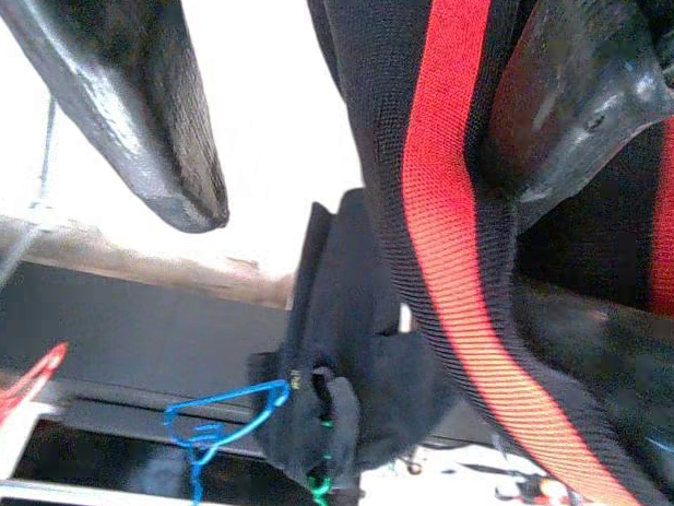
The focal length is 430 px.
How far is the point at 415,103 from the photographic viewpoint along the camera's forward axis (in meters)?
0.083

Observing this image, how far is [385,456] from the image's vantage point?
65.5cm

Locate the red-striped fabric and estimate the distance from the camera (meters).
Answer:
(448, 261), 0.074 meters

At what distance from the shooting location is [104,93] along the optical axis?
0.185ft

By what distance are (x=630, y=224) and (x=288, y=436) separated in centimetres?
75.7

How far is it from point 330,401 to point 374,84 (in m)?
0.696

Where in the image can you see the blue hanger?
[224,420]

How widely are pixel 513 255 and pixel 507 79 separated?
3.1cm

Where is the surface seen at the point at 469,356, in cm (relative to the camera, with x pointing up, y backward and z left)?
(-1.8, -7.4, -2.3)

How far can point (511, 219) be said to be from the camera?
2.95 inches

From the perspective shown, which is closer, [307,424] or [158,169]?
[158,169]

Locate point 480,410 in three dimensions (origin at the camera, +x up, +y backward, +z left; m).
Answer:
(-0.029, -0.079, -0.026)

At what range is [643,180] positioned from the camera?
92mm

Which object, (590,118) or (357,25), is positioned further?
(357,25)

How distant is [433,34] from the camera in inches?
3.29

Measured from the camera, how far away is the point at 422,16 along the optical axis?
0.086 meters

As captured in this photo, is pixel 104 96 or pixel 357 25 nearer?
pixel 104 96

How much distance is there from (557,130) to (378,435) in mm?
676

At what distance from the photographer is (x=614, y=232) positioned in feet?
0.309
